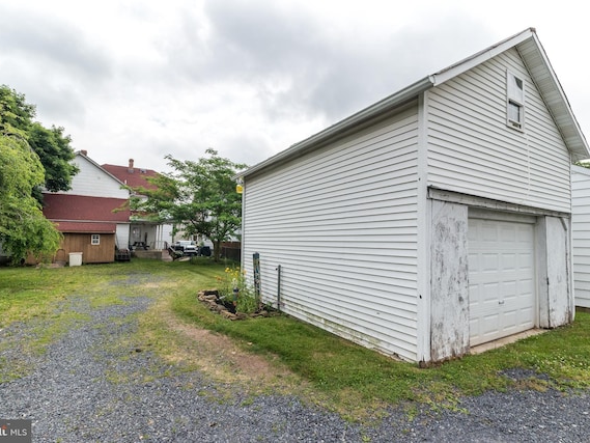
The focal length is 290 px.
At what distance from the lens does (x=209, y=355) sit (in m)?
4.31

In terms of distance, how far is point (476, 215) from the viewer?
4886 millimetres

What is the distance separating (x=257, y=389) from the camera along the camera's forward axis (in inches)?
130

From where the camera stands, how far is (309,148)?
6.31 meters

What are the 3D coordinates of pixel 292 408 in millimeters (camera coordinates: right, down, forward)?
(-24, 1908, 2925)

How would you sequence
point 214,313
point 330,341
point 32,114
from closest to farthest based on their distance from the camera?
1. point 330,341
2. point 214,313
3. point 32,114

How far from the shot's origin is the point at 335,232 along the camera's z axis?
5538 mm

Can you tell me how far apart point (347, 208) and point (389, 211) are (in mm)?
952

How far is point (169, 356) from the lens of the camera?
13.9ft

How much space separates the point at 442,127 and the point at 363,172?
1.34 meters

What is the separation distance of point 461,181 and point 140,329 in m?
6.25

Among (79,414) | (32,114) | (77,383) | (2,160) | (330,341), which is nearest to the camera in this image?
(79,414)

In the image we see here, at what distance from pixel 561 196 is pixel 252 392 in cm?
742

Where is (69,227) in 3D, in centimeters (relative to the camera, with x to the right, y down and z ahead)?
(-1343, 37, 1690)

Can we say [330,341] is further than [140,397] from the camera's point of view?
Yes

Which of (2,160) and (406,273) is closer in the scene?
(406,273)

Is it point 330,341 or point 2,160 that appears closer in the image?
point 330,341

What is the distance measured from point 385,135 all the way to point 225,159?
1320cm

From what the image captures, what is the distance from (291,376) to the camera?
3.66 metres

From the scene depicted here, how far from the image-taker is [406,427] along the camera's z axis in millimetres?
2623

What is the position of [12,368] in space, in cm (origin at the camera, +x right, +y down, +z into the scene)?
(-371, 194, 371)

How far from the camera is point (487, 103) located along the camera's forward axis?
4968mm

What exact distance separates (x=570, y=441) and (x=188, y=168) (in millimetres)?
16876
